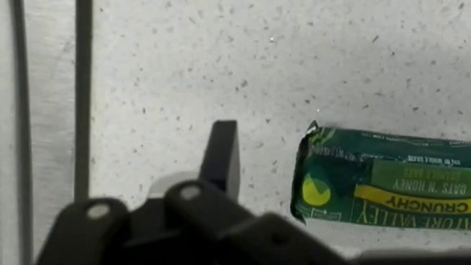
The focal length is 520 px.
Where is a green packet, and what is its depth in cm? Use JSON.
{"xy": [378, 179], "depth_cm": 23.0}
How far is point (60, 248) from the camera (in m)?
0.095
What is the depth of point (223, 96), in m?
0.249
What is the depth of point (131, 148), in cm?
26.0
